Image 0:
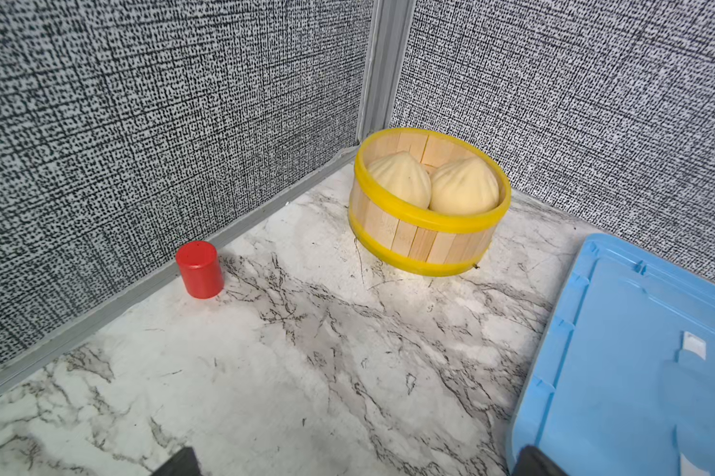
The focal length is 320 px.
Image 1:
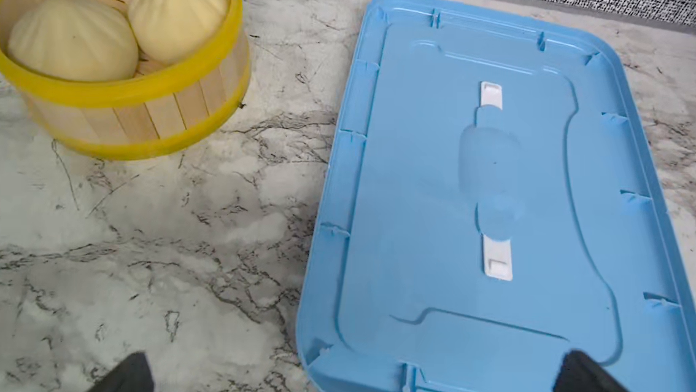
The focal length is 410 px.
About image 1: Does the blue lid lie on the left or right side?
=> right
